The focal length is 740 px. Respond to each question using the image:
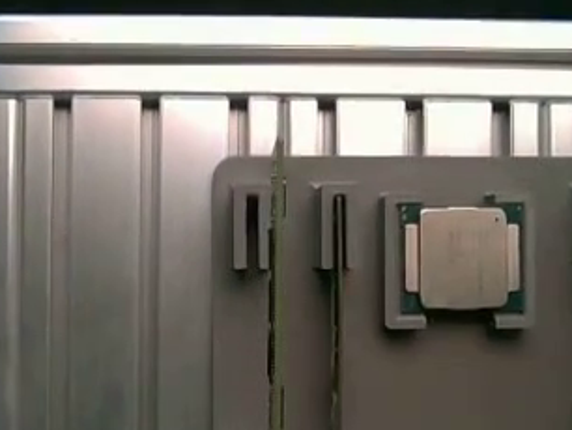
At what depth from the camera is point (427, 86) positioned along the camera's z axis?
0.34 m

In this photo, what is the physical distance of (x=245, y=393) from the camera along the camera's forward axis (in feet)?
1.04

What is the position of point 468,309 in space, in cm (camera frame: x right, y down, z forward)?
(7.9, 4.2, 32.6)

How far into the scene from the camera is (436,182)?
1.085 ft

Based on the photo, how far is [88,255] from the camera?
1.071 ft

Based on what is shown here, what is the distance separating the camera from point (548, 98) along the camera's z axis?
346 millimetres

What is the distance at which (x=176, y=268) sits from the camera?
32.7cm

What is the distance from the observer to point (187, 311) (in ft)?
1.07

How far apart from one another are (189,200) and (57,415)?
0.11m

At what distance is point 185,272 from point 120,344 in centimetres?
4.4

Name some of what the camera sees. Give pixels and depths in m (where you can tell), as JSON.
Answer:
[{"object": "grey holder", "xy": [429, 421], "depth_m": 0.322}, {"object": "ram", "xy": [279, 348]}, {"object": "processor", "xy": [458, 257], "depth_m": 0.314}]

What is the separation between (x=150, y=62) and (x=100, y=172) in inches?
2.19

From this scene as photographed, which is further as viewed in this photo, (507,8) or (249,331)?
(507,8)

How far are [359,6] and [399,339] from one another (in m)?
0.96

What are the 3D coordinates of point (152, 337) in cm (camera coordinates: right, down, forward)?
(-6.0, 5.5, 32.6)

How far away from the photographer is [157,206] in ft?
1.08

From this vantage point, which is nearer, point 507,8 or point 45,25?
point 45,25
